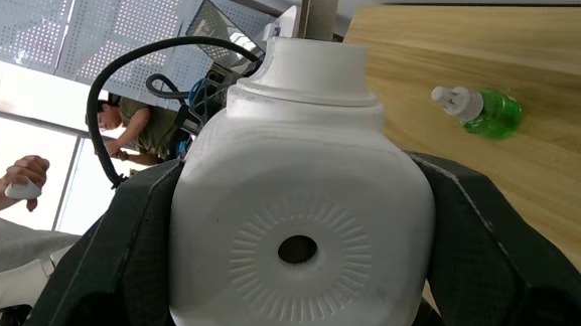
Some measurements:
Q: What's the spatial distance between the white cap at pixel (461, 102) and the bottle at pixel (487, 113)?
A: The distance is about 3.0cm.
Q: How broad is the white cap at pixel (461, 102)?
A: Looks like 2.7cm.
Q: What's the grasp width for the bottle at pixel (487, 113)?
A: It's about 4.1cm across.
